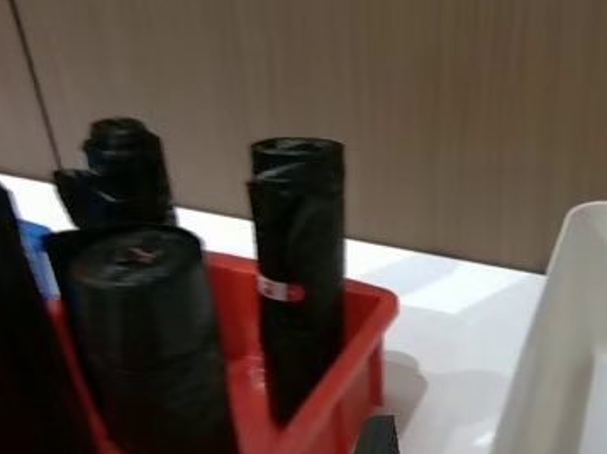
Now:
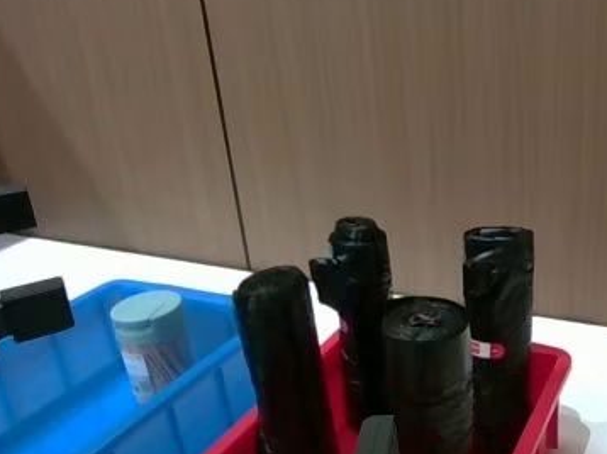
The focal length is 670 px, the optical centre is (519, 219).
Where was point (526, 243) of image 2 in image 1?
[331, 160]
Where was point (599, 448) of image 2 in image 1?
[434, 403]
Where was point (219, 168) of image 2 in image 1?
[13, 58]
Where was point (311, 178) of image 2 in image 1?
[126, 76]
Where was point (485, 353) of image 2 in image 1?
[281, 295]
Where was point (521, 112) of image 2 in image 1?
[371, 4]
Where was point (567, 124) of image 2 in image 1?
[424, 21]
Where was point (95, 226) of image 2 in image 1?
out of view
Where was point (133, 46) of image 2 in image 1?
out of view
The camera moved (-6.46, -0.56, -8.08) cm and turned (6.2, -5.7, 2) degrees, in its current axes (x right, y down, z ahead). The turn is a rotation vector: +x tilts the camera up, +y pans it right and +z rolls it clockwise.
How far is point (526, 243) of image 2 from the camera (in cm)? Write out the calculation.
In image 1: (331, 160)
Lens distortion: small
Corrected for the turn = (331, 160) rotated by (-6.2, 5.7, -2) degrees = (401, 238)
Shift in x = 401 - 526 = -125 px
Pixels from centre = 401 - 519 = -118 px
Depth = (focal length * move right - pixels from centre * move ahead) / shift = (670 * (-6.46) - (-118) * (-8.08)) / (-125) = (-4328.2 - 953.44) / (-125) = -5281.64 / (-125) = 42.3 cm
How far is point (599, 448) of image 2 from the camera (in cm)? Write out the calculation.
In image 1: (434, 403)
Lens distortion: small
Corrected for the turn = (434, 403) rotated by (-6.2, 5.7, -2) degrees = (507, 484)
Shift in x = 507 - 599 = -92 px
Pixels from centre = 507 - 519 = -12 px
Depth = (focal length * move right - pixels from centre * move ahead) / shift = (670 * (-6.46) - (-12) * (-8.08)) / (-92) = (-4328.2 - 96.96) / (-92) = -4425.16 / (-92) = 48.1 cm
